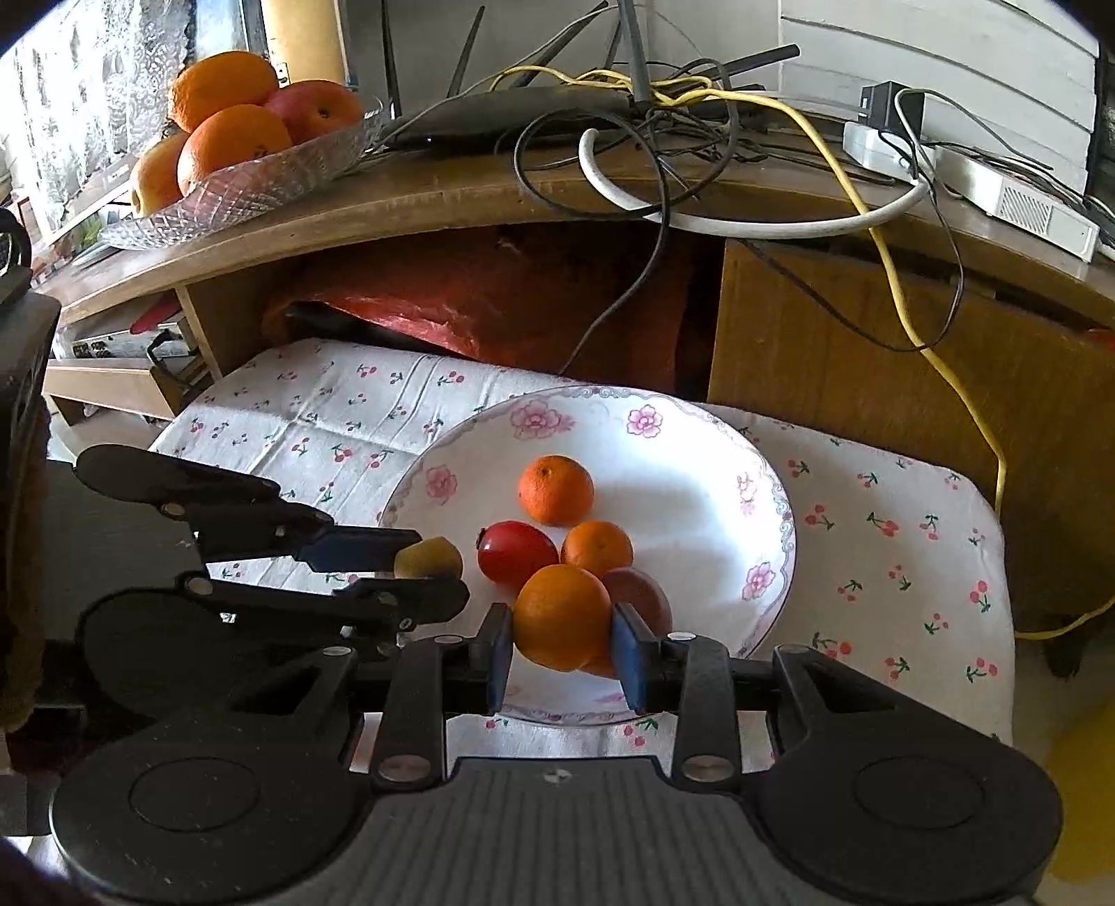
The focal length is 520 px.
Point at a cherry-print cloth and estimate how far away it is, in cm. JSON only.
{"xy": [906, 530], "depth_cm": 22.2}
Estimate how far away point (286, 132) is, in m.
0.242
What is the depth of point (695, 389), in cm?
39.4
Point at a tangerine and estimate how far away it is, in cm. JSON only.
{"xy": [556, 490], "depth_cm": 23.3}
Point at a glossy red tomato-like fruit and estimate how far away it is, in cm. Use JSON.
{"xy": [518, 553], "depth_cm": 21.3}
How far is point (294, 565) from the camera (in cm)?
25.2
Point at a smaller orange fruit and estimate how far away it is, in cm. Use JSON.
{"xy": [598, 549], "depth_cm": 20.9}
